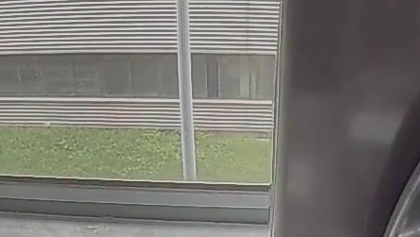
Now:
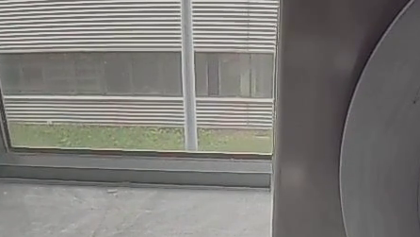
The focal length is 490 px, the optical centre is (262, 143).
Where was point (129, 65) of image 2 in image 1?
[111, 86]
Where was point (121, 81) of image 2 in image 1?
[103, 104]
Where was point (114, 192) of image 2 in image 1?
[96, 228]
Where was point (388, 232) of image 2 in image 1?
out of view
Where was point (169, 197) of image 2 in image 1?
[156, 235]
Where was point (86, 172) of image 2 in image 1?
[65, 205]
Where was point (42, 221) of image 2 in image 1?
out of view
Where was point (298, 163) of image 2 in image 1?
out of view
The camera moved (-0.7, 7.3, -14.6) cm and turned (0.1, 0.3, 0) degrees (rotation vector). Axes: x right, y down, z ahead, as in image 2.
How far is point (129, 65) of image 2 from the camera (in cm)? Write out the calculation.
Match in image 1: (111, 86)
Lens distortion: too large to triangulate
Depth by eye ~ 121.9 cm
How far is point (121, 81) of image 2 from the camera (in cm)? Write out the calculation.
Match in image 1: (103, 104)
Lens distortion: too large to triangulate
Depth by eye ~ 123.9 cm
